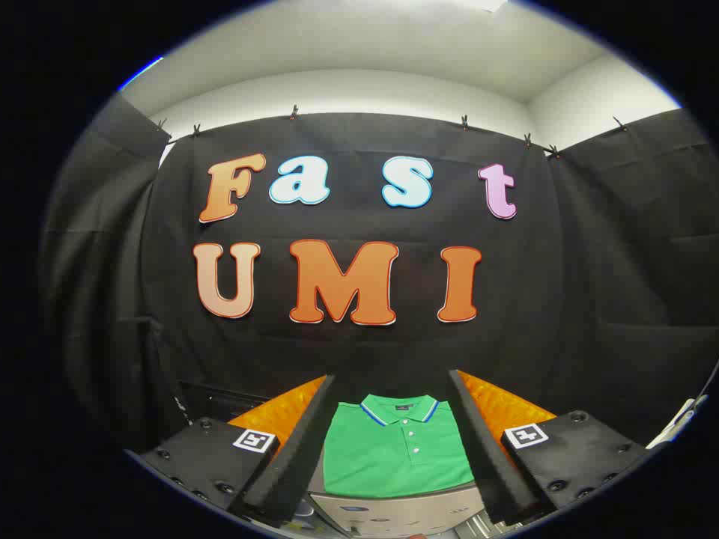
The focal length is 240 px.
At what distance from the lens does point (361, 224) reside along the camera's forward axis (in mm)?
724

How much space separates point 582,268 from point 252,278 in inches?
47.39

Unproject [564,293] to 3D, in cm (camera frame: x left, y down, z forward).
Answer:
(-81.0, 11.0, 70.1)

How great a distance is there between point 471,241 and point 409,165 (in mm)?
360

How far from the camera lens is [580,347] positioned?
59.8 cm

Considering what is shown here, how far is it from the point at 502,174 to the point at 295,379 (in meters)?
1.133

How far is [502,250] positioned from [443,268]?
240 mm

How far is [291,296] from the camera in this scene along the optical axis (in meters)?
0.726

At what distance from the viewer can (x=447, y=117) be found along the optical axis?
765mm

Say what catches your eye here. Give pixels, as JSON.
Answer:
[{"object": "green polo shirt", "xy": [392, 457]}, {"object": "orange bench", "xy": [505, 407]}]

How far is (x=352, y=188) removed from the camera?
0.727 m

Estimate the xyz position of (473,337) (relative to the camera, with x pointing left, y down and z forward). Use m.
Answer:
(-0.378, 0.264, 0.717)

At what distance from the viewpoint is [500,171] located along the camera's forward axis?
724 millimetres

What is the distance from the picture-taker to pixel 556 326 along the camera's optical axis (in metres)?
0.714

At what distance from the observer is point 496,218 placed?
72.5cm
